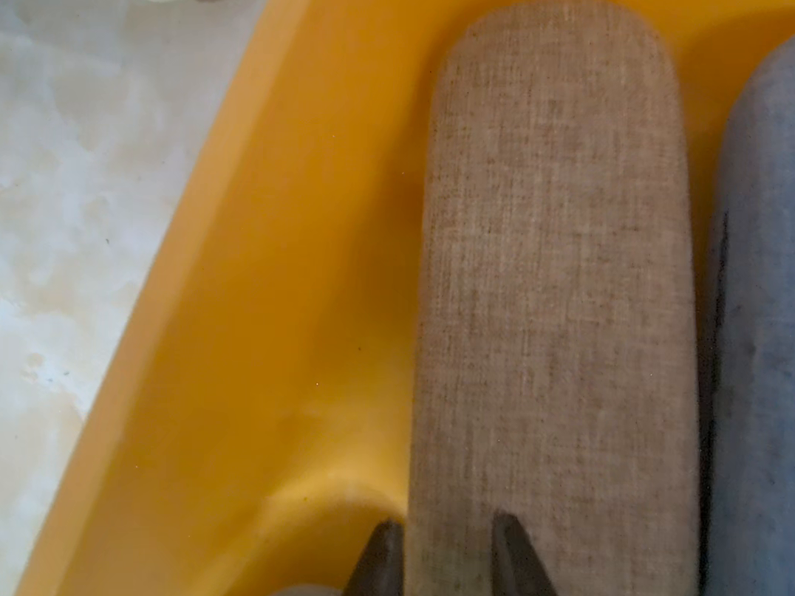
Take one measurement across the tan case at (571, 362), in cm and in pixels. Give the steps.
Real span ≈ 5.8 cm
Edges: (417, 362), (696, 362)
Span in the image = 696 − 417 = 279 px
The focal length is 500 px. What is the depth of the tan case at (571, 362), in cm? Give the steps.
Depth = focal length × real span ÷ span in the image = 500 × 5.8 ÷ 279 = 10.4 cm
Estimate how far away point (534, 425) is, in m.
0.097
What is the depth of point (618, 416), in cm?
9.6
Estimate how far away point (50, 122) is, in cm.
17.6
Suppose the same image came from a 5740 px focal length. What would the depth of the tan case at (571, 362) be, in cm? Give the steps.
Depth = focal length × real span ÷ span in the image = 5740 × 5.8 ÷ 279 = 119.3 cm
